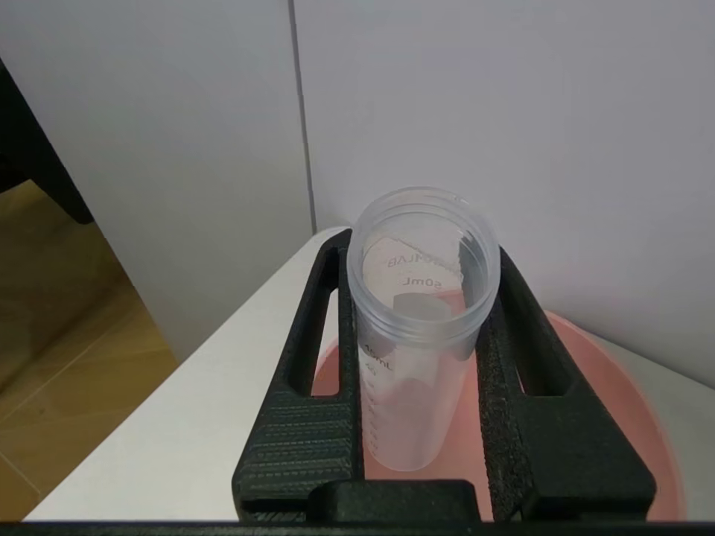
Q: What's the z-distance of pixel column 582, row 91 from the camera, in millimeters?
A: 219
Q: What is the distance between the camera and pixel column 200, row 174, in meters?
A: 0.449
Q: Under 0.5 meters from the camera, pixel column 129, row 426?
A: yes
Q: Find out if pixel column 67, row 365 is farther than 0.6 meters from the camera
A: yes
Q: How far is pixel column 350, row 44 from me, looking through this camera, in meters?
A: 0.271
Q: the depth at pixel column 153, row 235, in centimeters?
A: 62.2
